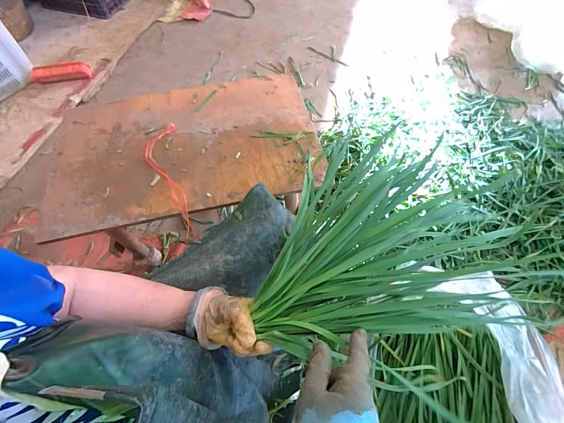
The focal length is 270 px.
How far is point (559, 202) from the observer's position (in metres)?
0.851

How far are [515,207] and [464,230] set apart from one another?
19.5 cm

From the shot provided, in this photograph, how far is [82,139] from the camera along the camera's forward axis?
0.669 metres

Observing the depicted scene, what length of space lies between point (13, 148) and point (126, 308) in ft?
4.074

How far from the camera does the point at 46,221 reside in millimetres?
555

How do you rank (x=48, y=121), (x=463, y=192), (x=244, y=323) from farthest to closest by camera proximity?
(x=48, y=121)
(x=463, y=192)
(x=244, y=323)

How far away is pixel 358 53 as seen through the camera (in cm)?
137.6

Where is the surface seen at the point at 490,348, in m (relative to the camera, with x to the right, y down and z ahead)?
(0.449, 0.296, 0.579)

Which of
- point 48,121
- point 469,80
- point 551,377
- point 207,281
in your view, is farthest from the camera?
point 469,80

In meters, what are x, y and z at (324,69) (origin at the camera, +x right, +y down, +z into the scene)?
(0.207, -0.694, 1.316)

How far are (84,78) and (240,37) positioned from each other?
78.1 centimetres

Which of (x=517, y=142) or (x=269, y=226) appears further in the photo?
(x=517, y=142)

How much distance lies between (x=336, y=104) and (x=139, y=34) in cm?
112.8

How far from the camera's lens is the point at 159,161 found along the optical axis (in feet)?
2.036

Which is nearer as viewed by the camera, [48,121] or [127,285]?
[127,285]

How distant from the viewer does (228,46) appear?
140.3cm

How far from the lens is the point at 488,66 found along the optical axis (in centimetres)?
133.5

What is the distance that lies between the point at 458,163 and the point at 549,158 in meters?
0.322

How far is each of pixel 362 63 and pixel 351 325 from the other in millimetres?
1373

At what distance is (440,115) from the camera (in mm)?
1119

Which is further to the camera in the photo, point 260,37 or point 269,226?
point 260,37

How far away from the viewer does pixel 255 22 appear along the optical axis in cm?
148.1

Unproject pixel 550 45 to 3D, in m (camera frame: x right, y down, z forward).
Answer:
(1.345, -0.831, 1.349)
